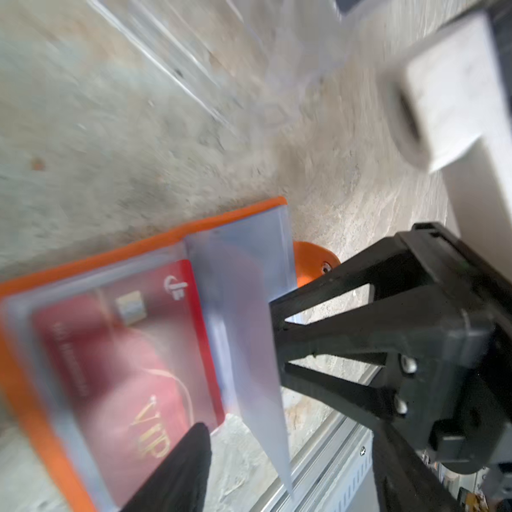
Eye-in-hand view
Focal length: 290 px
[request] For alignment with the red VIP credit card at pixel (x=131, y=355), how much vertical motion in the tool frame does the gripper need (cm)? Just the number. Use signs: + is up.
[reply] +0.4
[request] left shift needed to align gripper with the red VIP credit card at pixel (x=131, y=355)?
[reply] Yes.
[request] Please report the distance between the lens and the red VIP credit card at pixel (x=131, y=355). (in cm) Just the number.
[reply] 12.1
